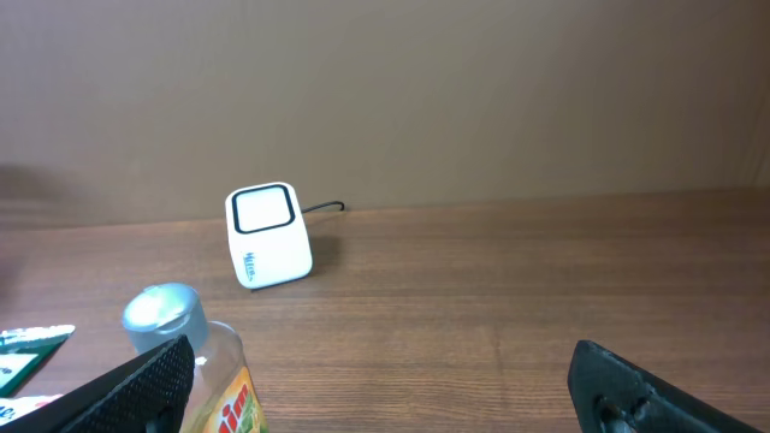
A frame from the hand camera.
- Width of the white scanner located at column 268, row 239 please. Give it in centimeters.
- About 8.7 cm, judging by the image.
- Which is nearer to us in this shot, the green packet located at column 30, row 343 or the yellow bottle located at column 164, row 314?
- The yellow bottle is the nearer one.
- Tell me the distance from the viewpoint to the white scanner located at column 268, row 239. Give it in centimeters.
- About 44.9 cm.
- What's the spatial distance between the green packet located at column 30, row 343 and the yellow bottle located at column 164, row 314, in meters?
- Looks like 0.370 m.
